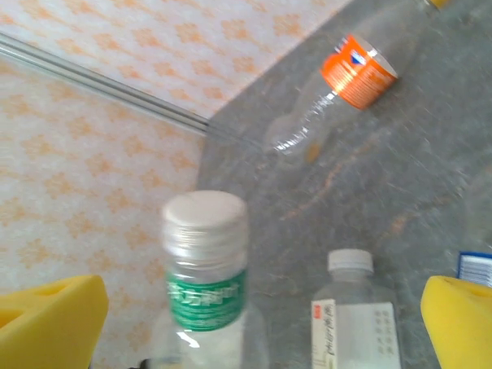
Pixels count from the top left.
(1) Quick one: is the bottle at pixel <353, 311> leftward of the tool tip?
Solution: No
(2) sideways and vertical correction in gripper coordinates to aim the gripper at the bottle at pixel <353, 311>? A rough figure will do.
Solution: 8 centimetres to the right; 16 centimetres down
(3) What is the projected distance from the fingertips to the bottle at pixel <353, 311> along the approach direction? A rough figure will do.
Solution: 13 centimetres
